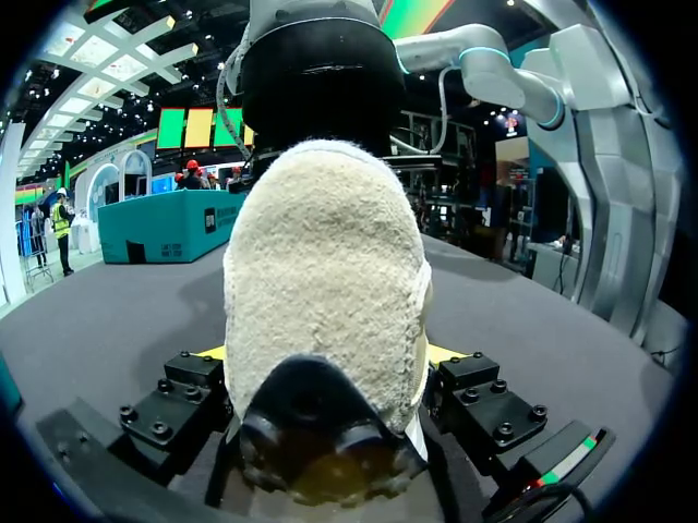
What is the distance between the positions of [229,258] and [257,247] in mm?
11

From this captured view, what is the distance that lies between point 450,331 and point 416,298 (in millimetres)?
159

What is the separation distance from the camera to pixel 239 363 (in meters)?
0.056

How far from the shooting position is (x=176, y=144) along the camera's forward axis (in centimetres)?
372.5

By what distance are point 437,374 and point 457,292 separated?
0.232 m

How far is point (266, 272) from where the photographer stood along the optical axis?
0.060 meters

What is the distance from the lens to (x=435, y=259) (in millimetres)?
433

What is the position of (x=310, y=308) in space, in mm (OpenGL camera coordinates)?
(-7, -12, -57)

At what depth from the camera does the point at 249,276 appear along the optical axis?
0.199 ft

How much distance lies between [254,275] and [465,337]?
18.9 cm

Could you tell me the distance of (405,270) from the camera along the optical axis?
61mm

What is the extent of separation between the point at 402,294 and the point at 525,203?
250.4 centimetres

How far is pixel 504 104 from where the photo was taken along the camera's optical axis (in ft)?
1.035

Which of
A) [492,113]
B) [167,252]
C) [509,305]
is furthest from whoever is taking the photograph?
[492,113]

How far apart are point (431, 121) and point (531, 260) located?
1.926 meters

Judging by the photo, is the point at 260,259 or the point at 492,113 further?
the point at 492,113

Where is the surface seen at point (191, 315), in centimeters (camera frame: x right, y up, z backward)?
(-15.5, -5.8, -20.0)

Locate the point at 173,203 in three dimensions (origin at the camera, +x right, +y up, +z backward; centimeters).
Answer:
(-30.9, 10.5, -33.9)

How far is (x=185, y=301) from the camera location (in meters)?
0.228

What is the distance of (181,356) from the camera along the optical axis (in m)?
0.072

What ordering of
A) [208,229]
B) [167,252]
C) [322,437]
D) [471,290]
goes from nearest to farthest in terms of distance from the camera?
[322,437]
[471,290]
[167,252]
[208,229]

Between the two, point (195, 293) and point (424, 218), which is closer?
point (195, 293)

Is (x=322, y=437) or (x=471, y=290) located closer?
(x=322, y=437)
